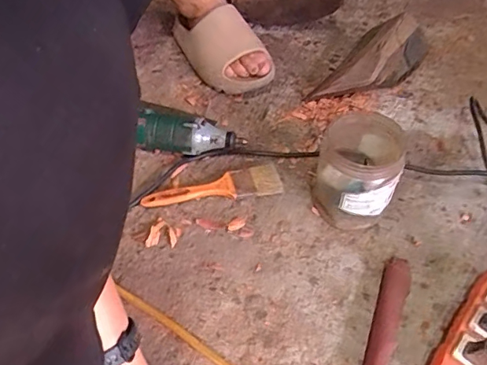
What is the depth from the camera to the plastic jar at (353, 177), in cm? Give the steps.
Edges: (359, 111), (359, 229)
True size across the line of sight ≈ 14.5 cm
Apparent size = 229 - 111 = 118 px
Focal length ≈ 480 px
Distance = focal length * true size / apparent size = 480 * 14.5 / 118 = 59.0 cm
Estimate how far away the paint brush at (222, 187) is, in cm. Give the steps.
Edges: (140, 200), (280, 177)
True size across the line of sight ≈ 18.8 cm
Apparent size = sqrt((280 - 140)^2 + (200 - 177)^2) = 142 px
Distance = focal length * true size / apparent size = 480 * 18.8 / 142 = 63.5 cm
